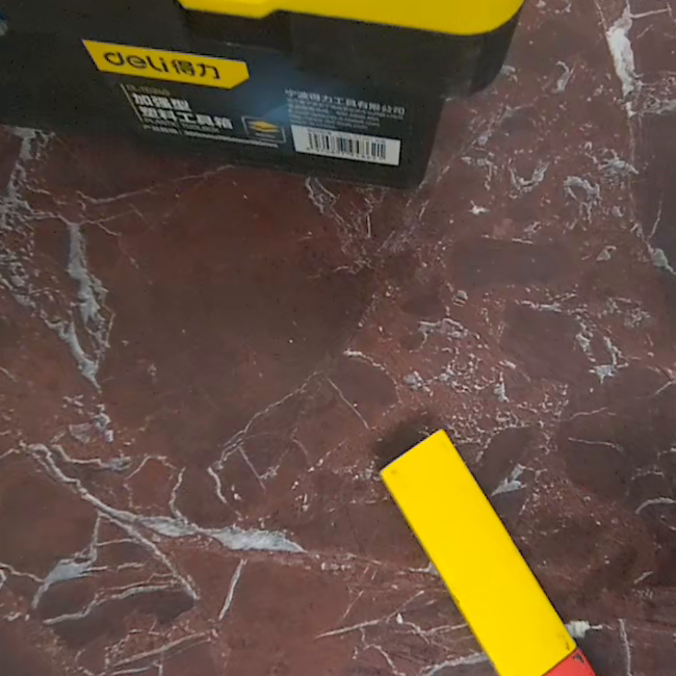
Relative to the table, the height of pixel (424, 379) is 0.0 cm.
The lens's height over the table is 28.7 cm.
